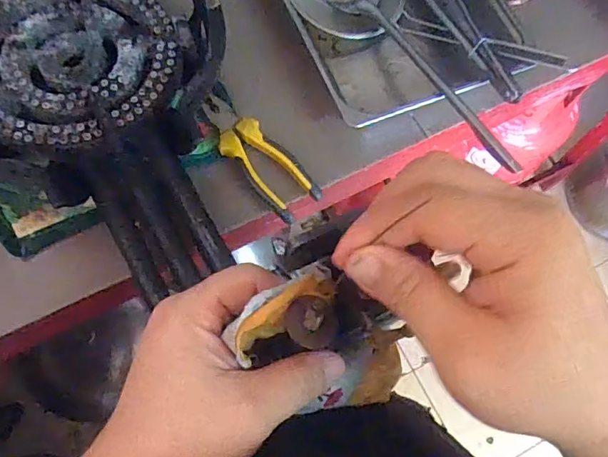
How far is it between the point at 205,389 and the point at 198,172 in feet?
1.215

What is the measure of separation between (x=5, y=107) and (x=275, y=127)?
11.80 inches

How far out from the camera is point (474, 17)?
66.4 centimetres

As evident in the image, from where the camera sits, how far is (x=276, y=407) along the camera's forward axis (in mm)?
242

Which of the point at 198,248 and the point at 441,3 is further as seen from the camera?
the point at 441,3

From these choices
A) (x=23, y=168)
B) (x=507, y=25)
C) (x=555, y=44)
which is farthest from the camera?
(x=555, y=44)

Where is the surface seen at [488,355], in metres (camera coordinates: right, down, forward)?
(0.070, 0.048, 0.193)

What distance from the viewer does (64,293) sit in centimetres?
56.7

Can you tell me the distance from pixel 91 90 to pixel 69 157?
0.276 feet

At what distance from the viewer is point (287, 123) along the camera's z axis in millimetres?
655

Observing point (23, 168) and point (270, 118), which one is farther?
point (270, 118)

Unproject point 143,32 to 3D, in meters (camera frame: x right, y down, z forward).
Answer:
(-0.185, -0.225, 0.590)

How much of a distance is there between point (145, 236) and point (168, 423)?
327 millimetres

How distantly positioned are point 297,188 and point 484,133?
0.216 m

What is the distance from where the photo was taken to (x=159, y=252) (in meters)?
0.526

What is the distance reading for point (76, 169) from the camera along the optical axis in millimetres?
527

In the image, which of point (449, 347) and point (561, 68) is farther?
point (561, 68)

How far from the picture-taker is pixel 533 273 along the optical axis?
0.187 metres

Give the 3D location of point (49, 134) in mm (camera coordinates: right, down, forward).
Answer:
(-263, -97, 530)

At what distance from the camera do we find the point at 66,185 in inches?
20.38

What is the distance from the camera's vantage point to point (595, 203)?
148.4 centimetres

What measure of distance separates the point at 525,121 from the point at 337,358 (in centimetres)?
108.0

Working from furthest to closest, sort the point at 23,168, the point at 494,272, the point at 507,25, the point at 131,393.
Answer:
the point at 507,25, the point at 23,168, the point at 131,393, the point at 494,272
